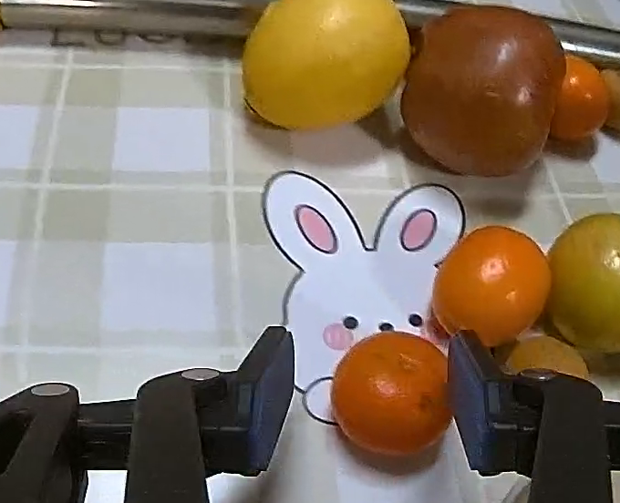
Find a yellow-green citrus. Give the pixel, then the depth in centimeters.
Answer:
(610, 282), 19.5 centimeters

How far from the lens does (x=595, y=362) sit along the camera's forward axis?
213mm

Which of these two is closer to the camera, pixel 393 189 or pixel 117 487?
pixel 117 487

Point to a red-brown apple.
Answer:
[485, 90]

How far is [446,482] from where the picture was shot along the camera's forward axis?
0.607 feet

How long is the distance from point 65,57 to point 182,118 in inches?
2.32

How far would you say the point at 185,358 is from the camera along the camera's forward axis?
0.635 feet

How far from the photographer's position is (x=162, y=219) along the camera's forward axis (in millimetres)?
219

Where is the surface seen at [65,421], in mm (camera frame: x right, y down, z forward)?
(-35, 25, 91)

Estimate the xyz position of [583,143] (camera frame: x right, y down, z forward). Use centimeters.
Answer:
(12.1, -4.6, 27.9)

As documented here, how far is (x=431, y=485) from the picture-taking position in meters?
0.184

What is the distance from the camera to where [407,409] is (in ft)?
0.556

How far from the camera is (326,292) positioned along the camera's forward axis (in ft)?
0.705

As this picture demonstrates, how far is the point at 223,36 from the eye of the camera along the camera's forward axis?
0.869 feet

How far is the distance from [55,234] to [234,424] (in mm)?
133

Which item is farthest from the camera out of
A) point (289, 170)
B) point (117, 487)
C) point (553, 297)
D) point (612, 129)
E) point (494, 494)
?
point (612, 129)

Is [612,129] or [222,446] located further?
[612,129]

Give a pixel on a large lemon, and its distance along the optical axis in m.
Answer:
[325,49], 0.216 m

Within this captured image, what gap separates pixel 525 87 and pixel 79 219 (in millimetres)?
155

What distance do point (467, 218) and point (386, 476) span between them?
10.3 centimetres
